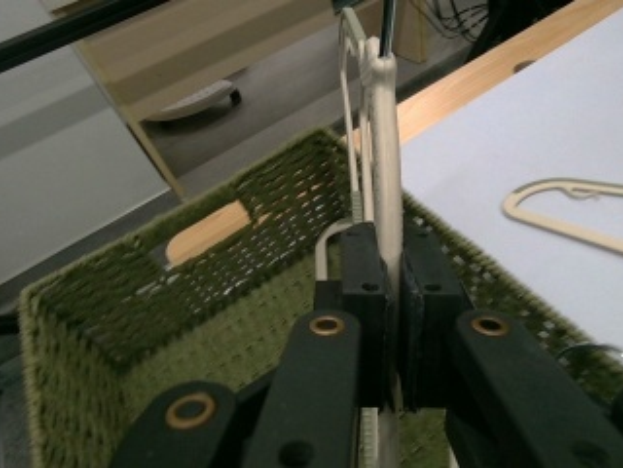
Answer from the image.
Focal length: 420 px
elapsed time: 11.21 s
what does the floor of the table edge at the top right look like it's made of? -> light wood
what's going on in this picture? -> a black gripper is holding a pale hanger over a green woven basket, with another hanger lying on a white surface to the right.
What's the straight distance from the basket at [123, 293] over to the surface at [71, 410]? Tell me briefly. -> Estimated: 9.5 centimetres.
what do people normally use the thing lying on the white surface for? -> hanging up clothes
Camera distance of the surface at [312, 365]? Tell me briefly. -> Roughly 6.2 centimetres.
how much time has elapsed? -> 11.21 seconds have elapsed.
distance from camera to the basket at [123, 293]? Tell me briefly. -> I'd estimate 34.1 centimetres.
